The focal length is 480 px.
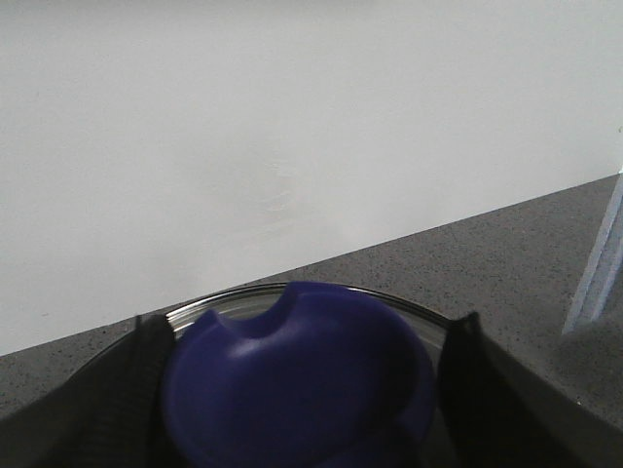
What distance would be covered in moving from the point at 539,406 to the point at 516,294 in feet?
1.267

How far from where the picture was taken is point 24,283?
35.1 centimetres

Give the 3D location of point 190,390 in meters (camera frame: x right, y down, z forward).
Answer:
(-0.023, 0.034, 0.092)

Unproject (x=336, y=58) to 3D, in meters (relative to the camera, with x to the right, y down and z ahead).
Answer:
(0.019, -0.123, 0.381)

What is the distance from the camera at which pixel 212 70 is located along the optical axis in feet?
1.116

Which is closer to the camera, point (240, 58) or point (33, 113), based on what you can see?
point (33, 113)

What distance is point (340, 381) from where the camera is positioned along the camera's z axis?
98mm

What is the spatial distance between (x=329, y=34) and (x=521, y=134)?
0.827 ft

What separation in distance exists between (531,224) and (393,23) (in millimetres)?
268

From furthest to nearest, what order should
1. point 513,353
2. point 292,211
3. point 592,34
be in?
point 592,34 → point 292,211 → point 513,353

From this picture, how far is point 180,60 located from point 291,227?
6.77 inches

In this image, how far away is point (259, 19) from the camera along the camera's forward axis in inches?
13.43

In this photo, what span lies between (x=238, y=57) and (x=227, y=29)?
20 millimetres

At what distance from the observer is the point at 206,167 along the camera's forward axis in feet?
1.215

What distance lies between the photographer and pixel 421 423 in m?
0.091

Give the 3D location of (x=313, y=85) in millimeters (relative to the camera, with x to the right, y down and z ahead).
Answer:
(1, -102, 379)

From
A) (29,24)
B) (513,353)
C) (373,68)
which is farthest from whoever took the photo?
(373,68)

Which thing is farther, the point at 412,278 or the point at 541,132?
the point at 541,132

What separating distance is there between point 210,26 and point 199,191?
4.78 inches

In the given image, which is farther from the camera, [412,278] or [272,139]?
[412,278]

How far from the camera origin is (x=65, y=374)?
345mm

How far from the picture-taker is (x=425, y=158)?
0.464 m

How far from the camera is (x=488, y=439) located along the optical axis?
0.080 m
